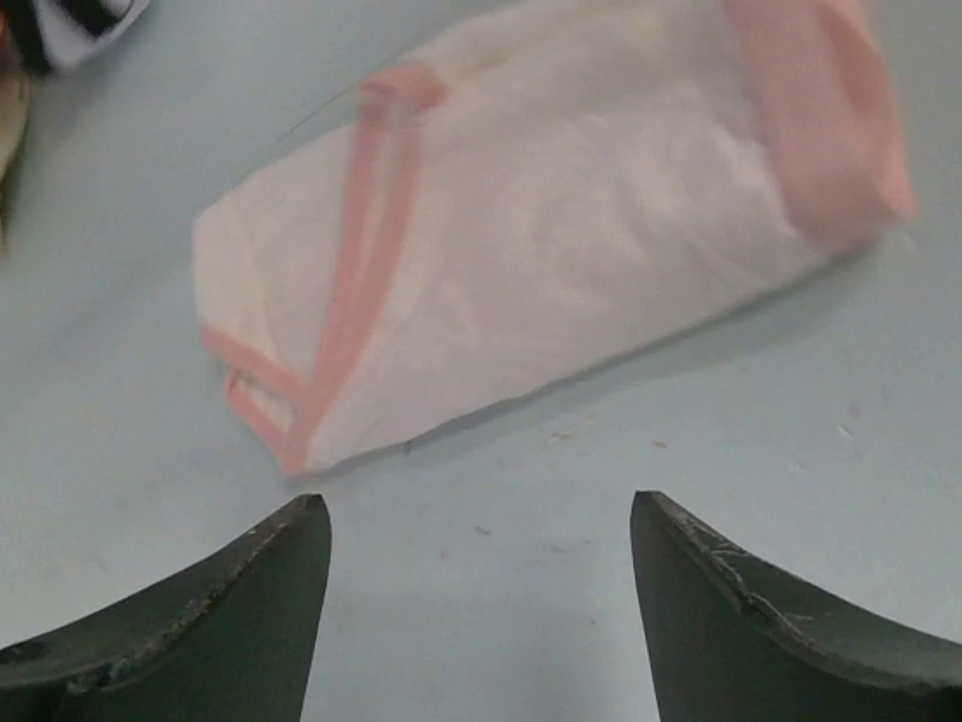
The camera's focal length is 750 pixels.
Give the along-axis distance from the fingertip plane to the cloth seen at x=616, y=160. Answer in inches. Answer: 4 inches
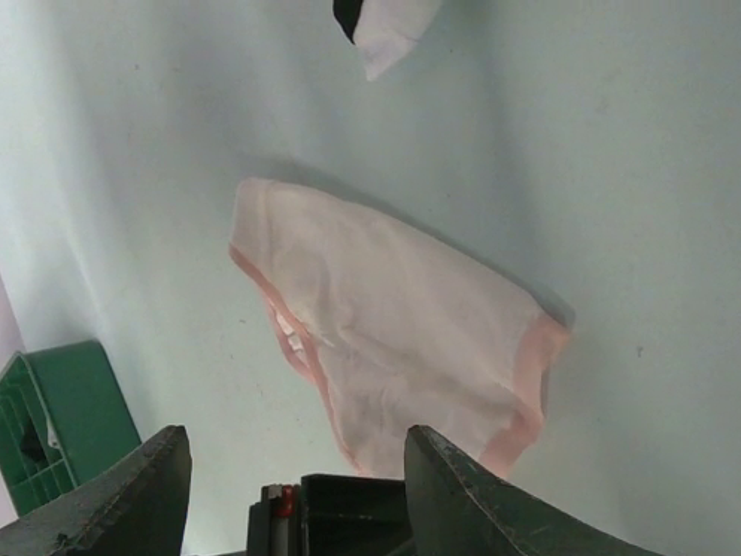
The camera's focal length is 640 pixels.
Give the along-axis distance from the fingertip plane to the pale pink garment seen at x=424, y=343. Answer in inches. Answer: 6 inches
